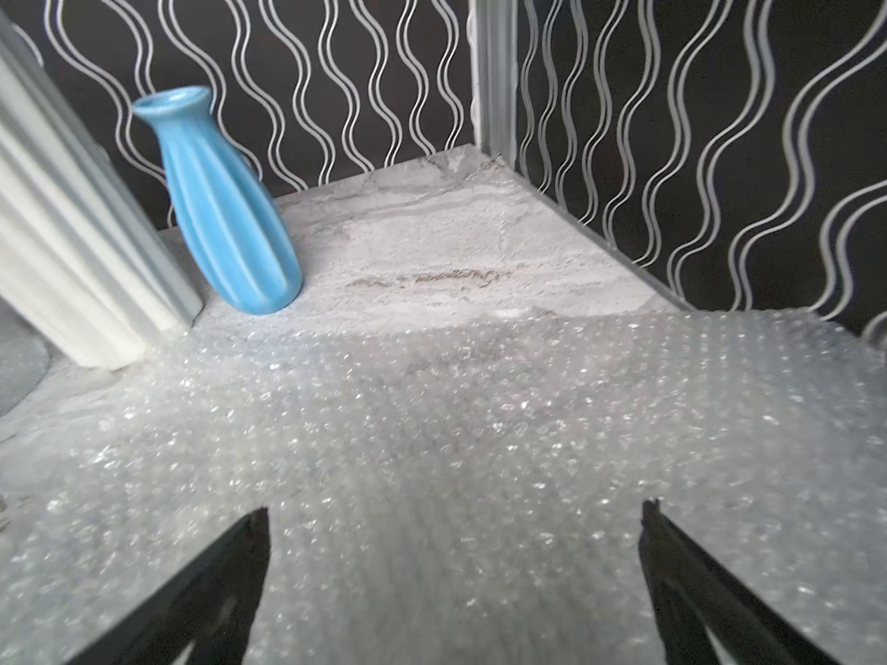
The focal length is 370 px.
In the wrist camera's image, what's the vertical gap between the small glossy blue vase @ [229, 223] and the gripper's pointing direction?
up: 4.0 centimeters
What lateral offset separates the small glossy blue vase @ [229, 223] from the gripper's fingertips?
left: 14.0 centimeters
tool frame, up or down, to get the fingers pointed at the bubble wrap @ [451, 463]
down
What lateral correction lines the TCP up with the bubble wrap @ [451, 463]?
left: 0.6 centimeters
